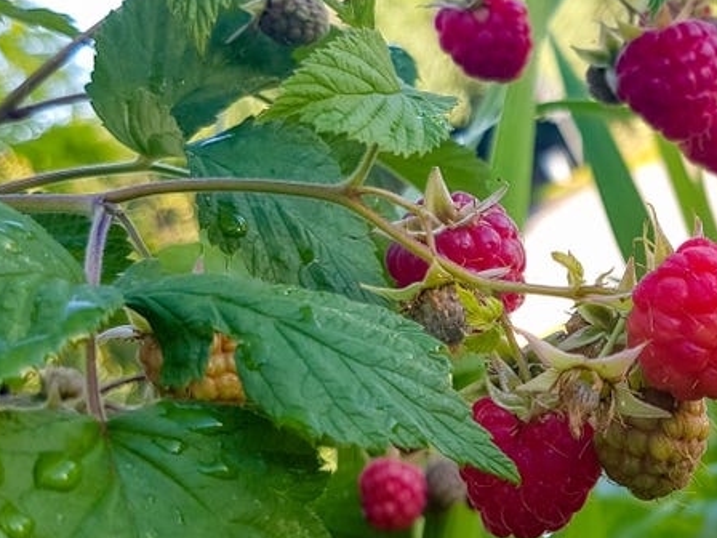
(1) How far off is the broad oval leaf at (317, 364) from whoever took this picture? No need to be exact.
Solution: Approximately 17 cm.
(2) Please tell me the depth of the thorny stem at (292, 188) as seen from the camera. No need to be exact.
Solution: That's 20 cm.
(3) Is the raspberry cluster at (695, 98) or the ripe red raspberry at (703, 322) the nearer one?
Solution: The ripe red raspberry, it seems.
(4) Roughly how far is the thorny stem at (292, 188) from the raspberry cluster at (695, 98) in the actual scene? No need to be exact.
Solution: Just about 11 cm.
